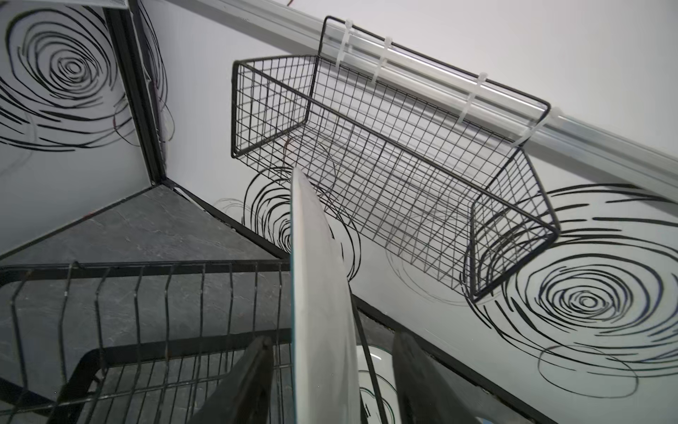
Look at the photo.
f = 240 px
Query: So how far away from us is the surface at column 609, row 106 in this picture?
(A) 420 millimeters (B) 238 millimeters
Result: (B) 238 millimeters
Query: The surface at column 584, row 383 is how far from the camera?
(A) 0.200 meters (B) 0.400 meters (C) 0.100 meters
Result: (B) 0.400 meters
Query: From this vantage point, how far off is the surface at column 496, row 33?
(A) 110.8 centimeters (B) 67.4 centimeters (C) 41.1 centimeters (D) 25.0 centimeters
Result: (D) 25.0 centimeters
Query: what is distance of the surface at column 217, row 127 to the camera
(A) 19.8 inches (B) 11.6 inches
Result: (A) 19.8 inches
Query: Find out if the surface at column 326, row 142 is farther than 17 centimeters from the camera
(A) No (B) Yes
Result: (B) Yes
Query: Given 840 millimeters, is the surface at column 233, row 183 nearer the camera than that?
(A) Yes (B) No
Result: (A) Yes
